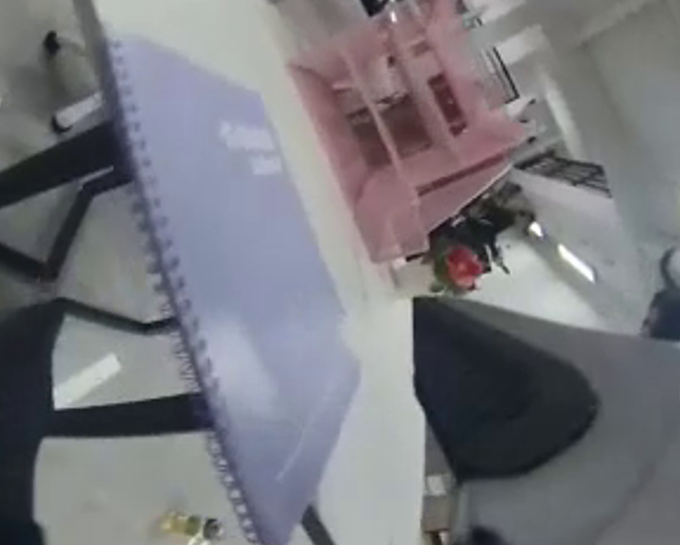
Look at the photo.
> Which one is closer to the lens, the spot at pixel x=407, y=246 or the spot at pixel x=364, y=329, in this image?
spot at pixel x=364, y=329
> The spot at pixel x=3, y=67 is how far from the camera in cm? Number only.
57.0
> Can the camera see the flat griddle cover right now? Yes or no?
no
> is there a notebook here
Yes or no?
yes
